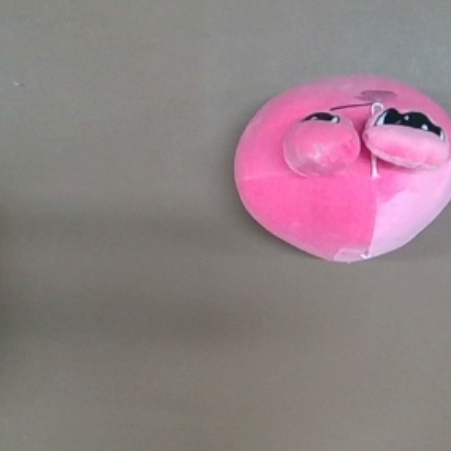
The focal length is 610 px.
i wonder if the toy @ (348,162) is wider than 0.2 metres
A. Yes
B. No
B. No
